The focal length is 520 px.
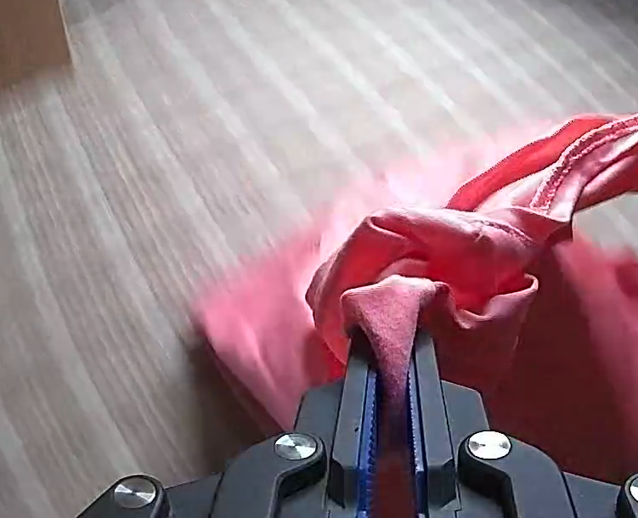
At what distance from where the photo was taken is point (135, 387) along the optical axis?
216mm

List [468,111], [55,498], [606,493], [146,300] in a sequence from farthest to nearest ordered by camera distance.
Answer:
[468,111]
[146,300]
[55,498]
[606,493]

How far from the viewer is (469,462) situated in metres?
0.071

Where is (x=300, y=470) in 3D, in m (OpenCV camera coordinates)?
(-0.004, 0.031, 0.073)

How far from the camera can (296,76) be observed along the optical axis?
317 millimetres

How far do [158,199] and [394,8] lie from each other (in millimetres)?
241

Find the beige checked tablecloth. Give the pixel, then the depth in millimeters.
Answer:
(79,173), 262 millimeters

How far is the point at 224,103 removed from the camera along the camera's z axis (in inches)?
11.74

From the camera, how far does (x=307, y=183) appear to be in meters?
0.279

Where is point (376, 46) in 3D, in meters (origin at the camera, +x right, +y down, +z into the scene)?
(0.038, -0.149, 0.342)

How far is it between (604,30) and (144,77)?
42.0 centimetres

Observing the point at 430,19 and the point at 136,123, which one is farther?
the point at 430,19

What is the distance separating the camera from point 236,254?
253mm

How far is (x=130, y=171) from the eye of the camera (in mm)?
268

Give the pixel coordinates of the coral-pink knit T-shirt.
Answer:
(556, 368)

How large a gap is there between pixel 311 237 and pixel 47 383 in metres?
0.149

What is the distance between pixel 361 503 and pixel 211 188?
0.723 ft

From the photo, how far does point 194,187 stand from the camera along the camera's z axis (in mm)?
269

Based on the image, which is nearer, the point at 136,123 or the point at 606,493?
the point at 606,493
